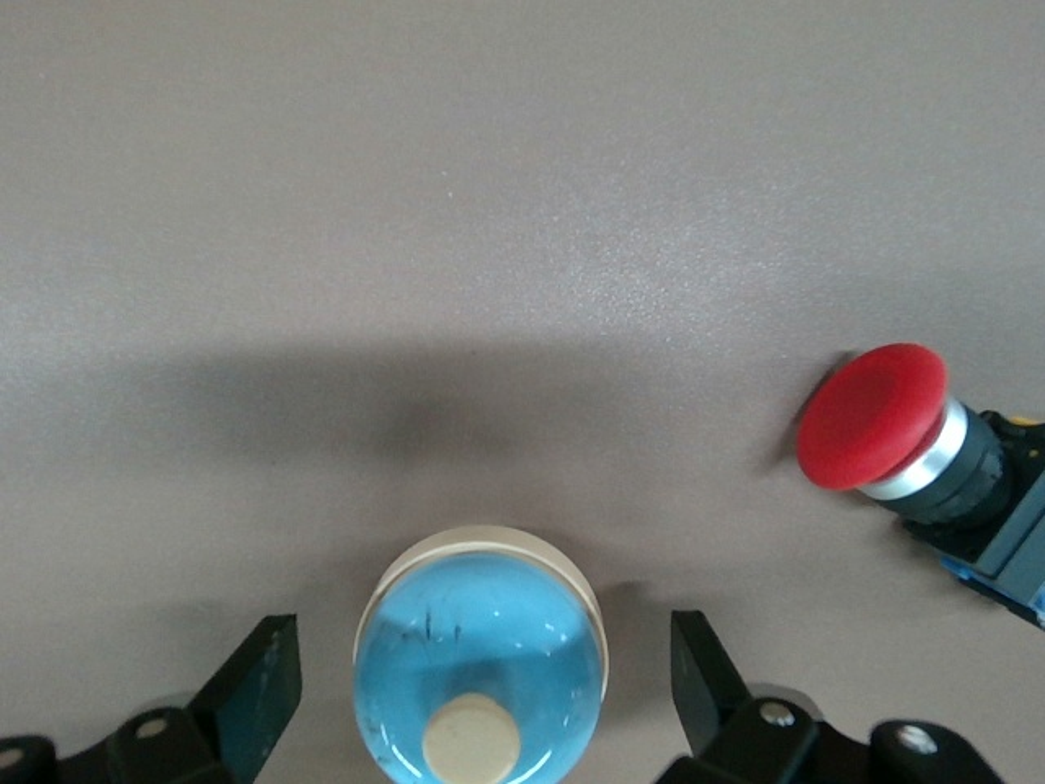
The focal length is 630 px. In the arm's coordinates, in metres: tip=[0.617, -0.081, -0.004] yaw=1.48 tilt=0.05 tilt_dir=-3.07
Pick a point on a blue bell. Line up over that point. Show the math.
Blue bell: pixel (479, 667)
Spot straight below the gripper: (484, 624)
Offset right in the image: about 0.002 m
Offset up in the image: about 0.004 m
Image right, in the arm's axes = (cos(yaw), sin(yaw)) = (cos(1.48), sin(1.48)) = (0.091, 0.996)
Image up, in the arm's axes = (-sin(yaw), cos(yaw)) = (-0.996, 0.091)
Move = offset right * image right + offset up * image up = 0.002 * (0.091, 0.996) + 0.004 * (-0.996, 0.091) = (-0.004, 0.002) m
New position = tip + move = (0.617, -0.081) + (-0.004, 0.002) = (0.613, -0.079) m
Distance to move = sqrt((-0.004)^2 + 0.002^2) = 0.004 m
Lined up to begin with (within 0.02 m)? 0.004 < 0.02, so yes
